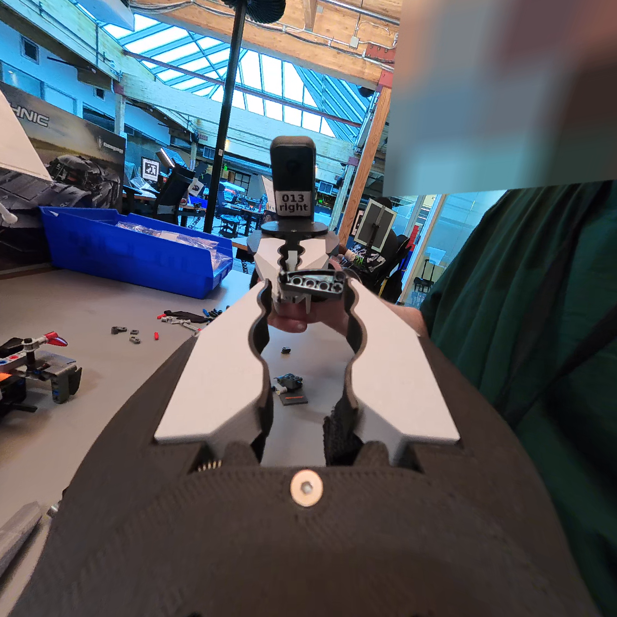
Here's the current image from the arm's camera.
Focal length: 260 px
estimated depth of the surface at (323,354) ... 44.0 centimeters
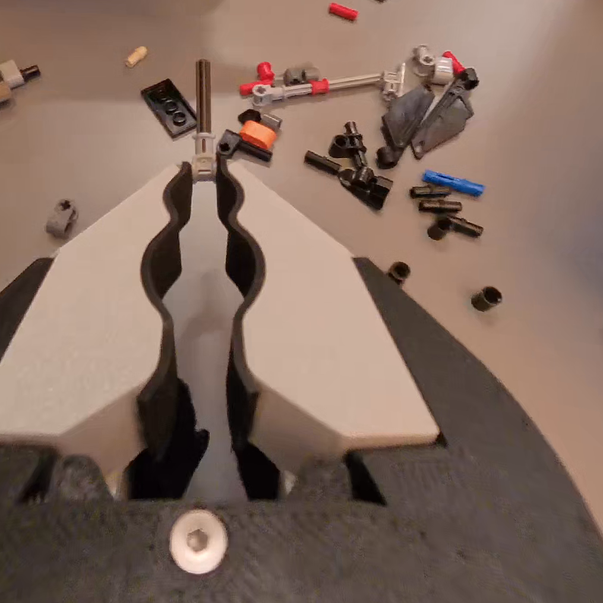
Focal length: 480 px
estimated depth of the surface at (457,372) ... 8.2 centimeters
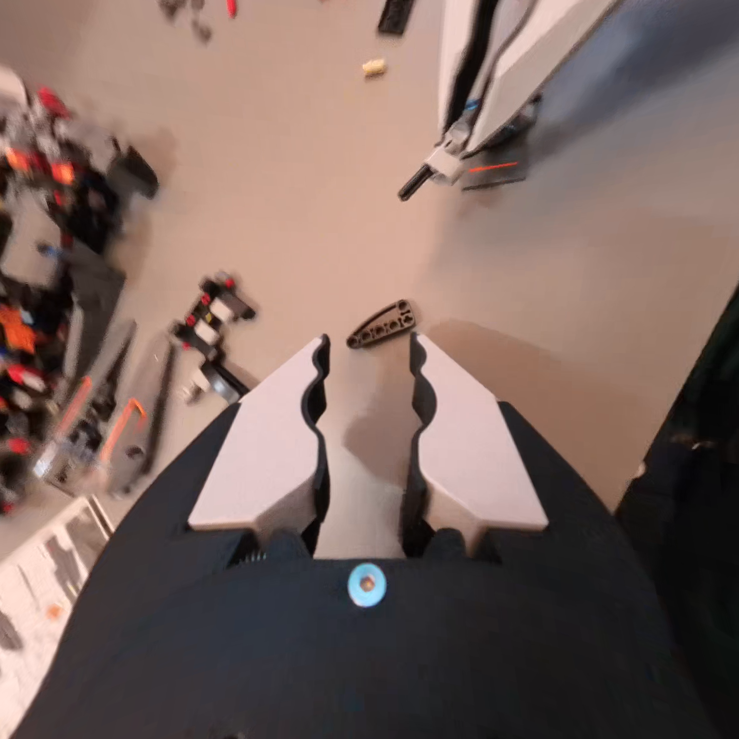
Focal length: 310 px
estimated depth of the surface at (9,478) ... 21.6 centimeters
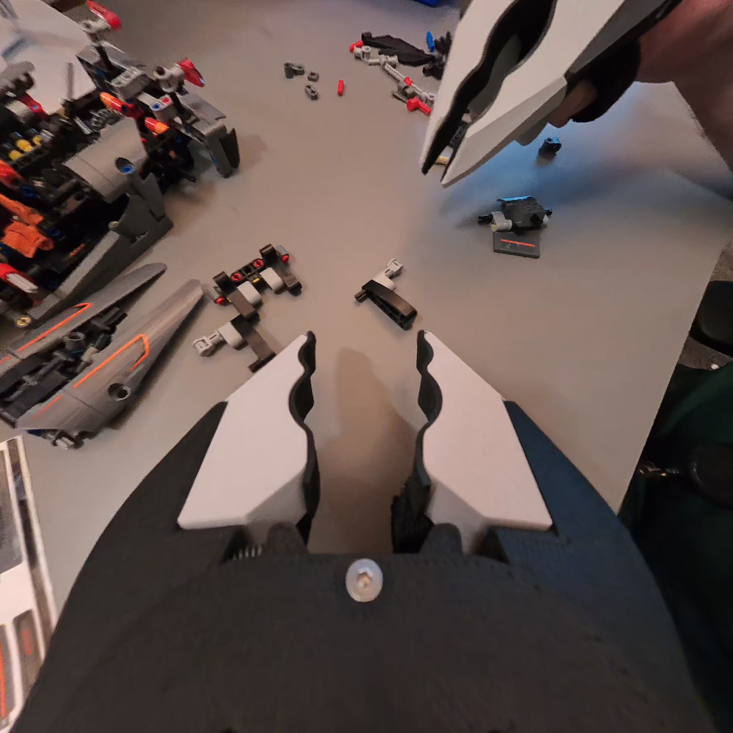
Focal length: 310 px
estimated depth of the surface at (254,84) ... 26.3 centimeters
